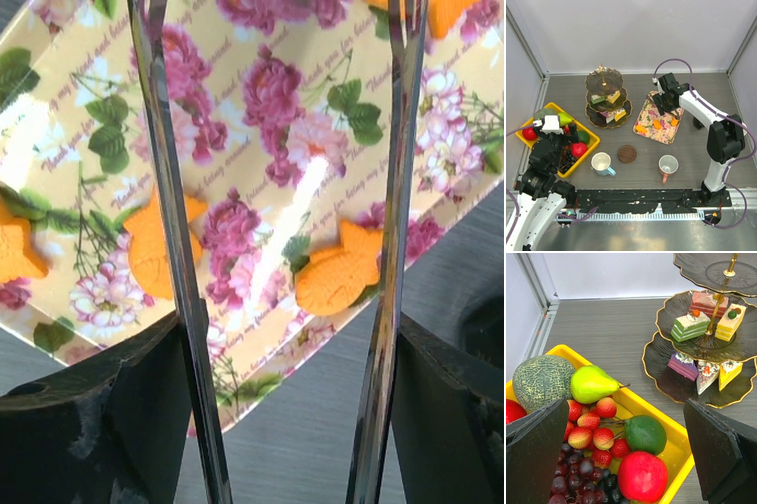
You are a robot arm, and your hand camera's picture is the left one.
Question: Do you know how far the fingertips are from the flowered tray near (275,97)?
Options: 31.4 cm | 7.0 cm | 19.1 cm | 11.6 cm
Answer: 11.6 cm

